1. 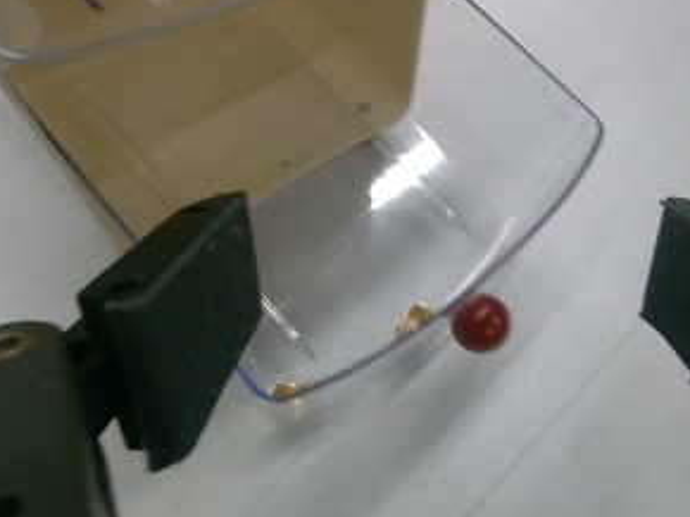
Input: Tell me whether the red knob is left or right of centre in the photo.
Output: Right.
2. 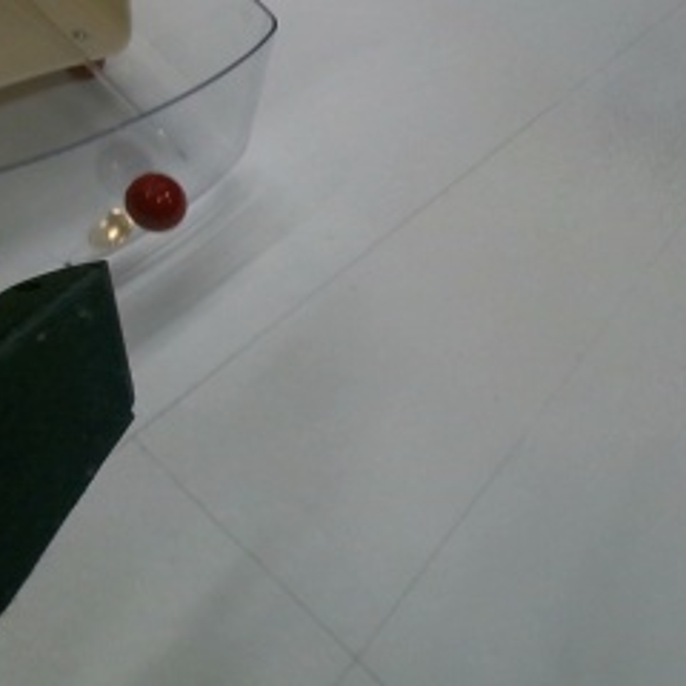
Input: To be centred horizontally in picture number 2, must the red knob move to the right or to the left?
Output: Right.
